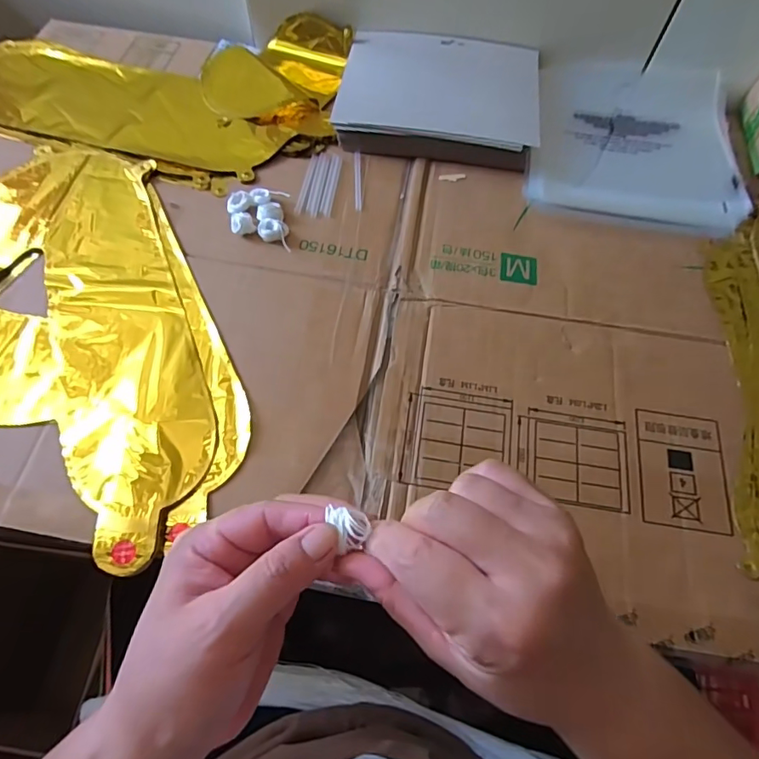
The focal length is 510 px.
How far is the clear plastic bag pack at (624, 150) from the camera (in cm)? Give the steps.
Edges: (524, 194), (748, 194)
True span ≈ 24.3 cm
Span in the image = 748 - 524 = 224 px
Depth = focal length * true span / span in the image = 510 * 24.3 / 224 = 55.3 cm
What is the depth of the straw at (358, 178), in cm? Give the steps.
Edges: (357, 152), (358, 211)
True span ≈ 5.9 cm
Span in the image = sqrt((358 - 357)^2 + (211 - 152)^2) = 59 px
Depth = focal length * true span / span in the image = 510 * 5.9 / 59 = 51.0 cm
